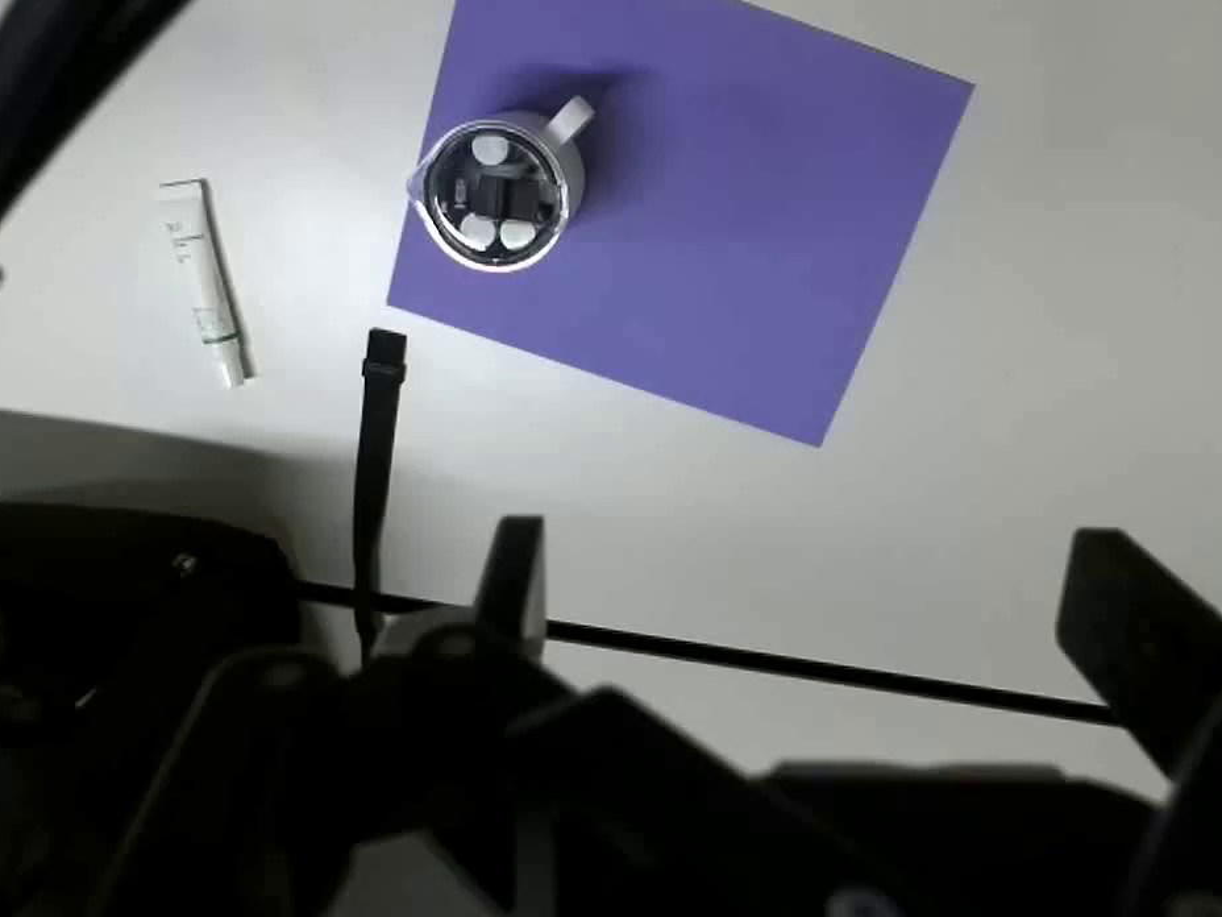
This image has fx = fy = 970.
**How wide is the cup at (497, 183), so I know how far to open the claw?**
9.8 centimeters

